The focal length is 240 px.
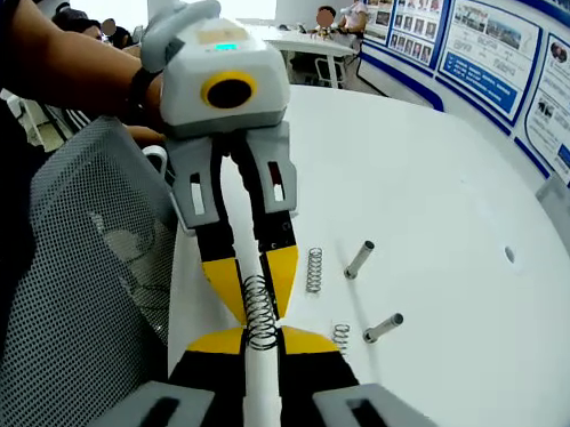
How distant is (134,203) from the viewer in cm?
24.7

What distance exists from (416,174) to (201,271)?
43.6 cm

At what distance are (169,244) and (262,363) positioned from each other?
0.19m

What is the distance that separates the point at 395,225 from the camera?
33.4 centimetres

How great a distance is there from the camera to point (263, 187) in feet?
0.49

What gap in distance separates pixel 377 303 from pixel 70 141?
1.230 ft

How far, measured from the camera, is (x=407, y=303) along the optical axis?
0.25 m

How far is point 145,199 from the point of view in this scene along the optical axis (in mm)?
266

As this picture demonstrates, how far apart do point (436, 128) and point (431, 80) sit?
2346mm

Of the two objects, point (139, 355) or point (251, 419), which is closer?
point (251, 419)

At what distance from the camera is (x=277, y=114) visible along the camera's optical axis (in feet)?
0.47

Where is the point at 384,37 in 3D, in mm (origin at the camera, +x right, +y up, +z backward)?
(1612, 2708, -2754)

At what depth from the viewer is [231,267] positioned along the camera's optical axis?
0.459ft

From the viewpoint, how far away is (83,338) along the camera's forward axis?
0.12m

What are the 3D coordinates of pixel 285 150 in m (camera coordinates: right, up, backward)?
(0.000, 0.042, -0.158)

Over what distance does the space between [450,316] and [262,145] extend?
0.31 metres

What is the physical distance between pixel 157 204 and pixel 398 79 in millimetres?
3601

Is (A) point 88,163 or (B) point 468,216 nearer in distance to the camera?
(A) point 88,163

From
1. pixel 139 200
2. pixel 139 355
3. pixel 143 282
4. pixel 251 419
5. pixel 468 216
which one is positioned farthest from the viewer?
pixel 468 216

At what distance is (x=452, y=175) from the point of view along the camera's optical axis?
47.1 centimetres

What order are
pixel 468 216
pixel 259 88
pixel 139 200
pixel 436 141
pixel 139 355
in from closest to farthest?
pixel 259 88 < pixel 139 355 < pixel 139 200 < pixel 468 216 < pixel 436 141

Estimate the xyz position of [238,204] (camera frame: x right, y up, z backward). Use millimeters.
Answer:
(-64, 12, -325)

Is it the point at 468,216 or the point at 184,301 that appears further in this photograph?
the point at 468,216
